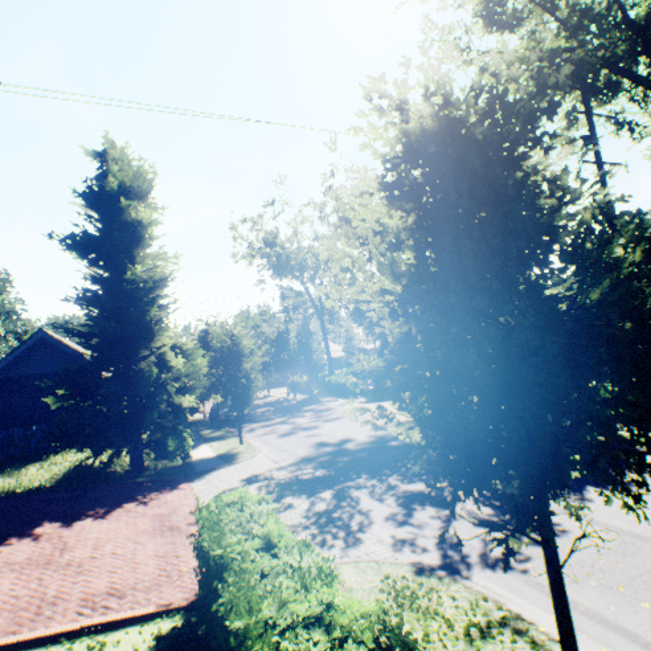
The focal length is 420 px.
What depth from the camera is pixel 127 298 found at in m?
16.5

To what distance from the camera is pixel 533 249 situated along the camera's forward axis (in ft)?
15.3

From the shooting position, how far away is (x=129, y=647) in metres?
6.59

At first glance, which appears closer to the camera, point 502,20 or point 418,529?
point 418,529

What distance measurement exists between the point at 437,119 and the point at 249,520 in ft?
20.8

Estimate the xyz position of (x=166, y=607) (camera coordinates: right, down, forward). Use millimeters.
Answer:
(-2753, 4835, 7452)

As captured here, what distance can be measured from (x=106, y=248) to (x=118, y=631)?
13.7m

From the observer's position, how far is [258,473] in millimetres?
16186

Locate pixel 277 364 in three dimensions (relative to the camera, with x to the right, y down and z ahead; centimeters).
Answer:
(-541, 420, 4706)

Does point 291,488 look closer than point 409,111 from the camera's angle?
No

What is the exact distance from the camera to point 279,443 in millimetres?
21509

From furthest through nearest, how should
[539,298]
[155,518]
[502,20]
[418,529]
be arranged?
[502,20] → [155,518] → [418,529] → [539,298]

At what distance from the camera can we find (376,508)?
1127 cm

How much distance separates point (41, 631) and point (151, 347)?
1183 centimetres

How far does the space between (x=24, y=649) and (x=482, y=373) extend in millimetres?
7933

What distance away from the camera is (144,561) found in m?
9.42

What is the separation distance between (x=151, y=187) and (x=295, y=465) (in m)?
13.4

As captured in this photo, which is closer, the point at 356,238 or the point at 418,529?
the point at 418,529

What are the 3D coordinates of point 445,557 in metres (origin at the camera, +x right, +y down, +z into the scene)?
(2.27, 4.40, 8.38)

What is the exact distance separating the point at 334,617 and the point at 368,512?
289 inches

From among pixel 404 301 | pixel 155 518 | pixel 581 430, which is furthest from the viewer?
pixel 155 518

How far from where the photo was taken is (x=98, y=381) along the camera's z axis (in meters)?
16.4

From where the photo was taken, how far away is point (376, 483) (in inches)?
525
